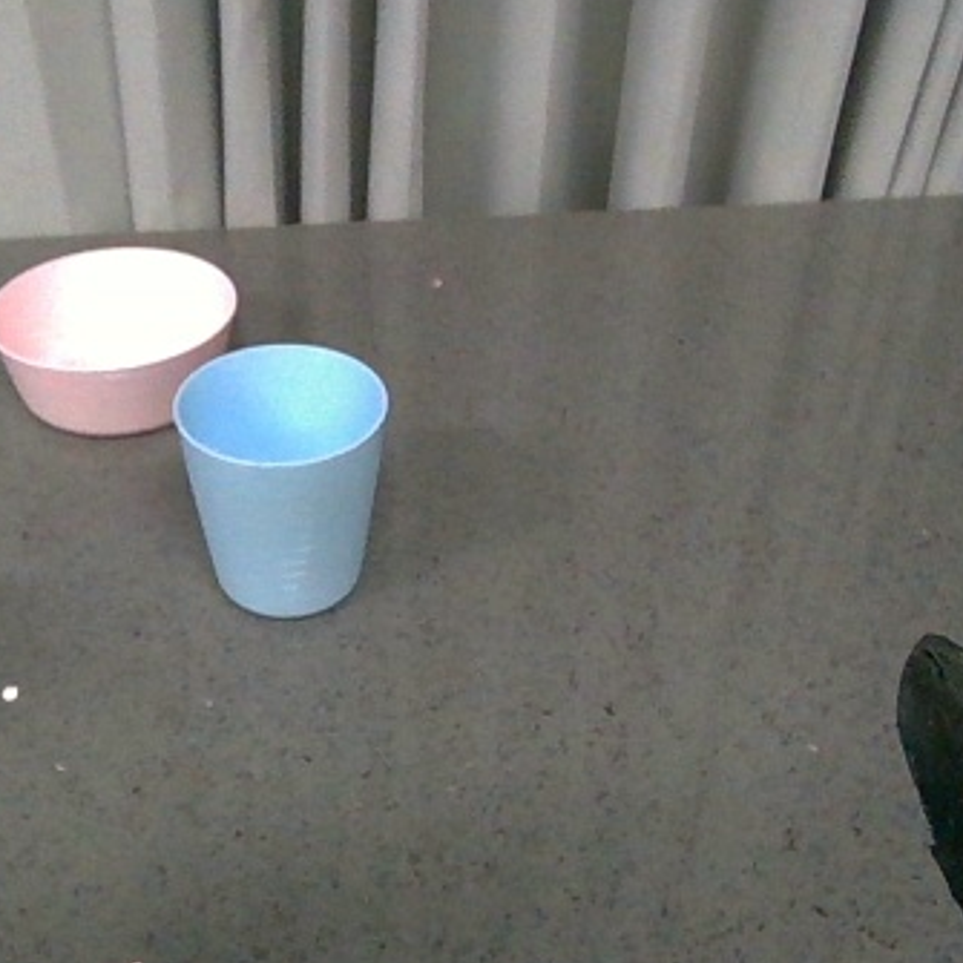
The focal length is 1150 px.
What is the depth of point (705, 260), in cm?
68.2
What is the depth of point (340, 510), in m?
0.402
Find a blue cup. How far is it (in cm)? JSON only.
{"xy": [280, 424], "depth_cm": 45.0}
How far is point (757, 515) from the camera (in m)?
0.478
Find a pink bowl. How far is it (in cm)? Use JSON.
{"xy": [102, 332], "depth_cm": 59.5}
